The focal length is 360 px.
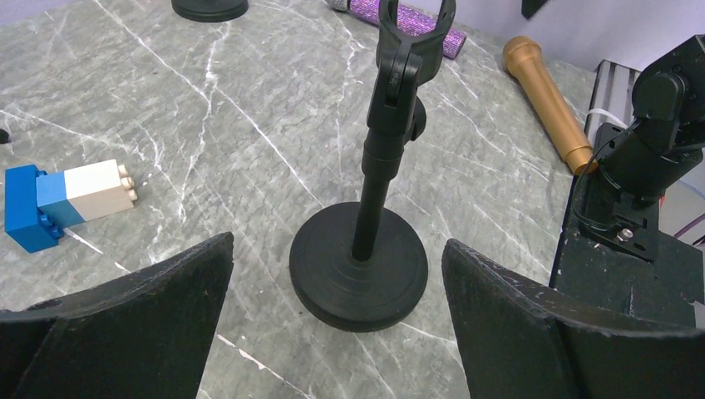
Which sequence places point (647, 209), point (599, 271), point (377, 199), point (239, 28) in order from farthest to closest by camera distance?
point (239, 28) > point (647, 209) > point (599, 271) > point (377, 199)

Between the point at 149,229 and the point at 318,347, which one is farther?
the point at 149,229

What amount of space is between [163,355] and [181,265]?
25 mm

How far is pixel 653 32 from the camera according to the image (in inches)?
20.75

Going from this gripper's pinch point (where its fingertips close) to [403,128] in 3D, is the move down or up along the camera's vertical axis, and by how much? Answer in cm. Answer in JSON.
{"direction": "up", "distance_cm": 5.4}

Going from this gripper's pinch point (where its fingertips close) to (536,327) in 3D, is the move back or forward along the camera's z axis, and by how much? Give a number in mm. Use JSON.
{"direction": "back", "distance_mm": 75}

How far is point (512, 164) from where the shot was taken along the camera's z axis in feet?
1.324

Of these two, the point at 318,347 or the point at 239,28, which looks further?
the point at 239,28

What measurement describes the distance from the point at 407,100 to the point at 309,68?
13.43 inches

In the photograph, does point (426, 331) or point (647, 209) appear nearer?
point (426, 331)

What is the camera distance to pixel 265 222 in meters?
0.321

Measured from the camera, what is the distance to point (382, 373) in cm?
25.5

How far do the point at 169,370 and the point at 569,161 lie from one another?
43.1cm

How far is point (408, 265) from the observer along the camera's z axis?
0.296 m

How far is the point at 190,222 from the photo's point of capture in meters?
0.312

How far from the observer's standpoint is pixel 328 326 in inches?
10.68

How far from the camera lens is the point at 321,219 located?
0.312 meters

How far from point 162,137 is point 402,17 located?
0.376 m

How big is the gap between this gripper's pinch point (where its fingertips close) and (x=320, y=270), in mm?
139

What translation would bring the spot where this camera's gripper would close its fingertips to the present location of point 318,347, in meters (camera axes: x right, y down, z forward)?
(-0.018, 0.089, 0.112)

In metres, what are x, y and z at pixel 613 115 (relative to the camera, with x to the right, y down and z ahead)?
(0.351, -0.115, 0.477)

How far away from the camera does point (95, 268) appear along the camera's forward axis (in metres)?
0.278

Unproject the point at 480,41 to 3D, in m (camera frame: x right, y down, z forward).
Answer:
(0.206, -0.257, 0.573)

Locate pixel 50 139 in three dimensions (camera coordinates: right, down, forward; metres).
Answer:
(-0.299, -0.062, 0.352)

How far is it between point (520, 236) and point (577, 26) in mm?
428

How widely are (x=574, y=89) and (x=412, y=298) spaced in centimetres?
43.5

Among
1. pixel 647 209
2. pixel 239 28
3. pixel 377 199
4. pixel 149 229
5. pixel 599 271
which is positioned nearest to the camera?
pixel 377 199
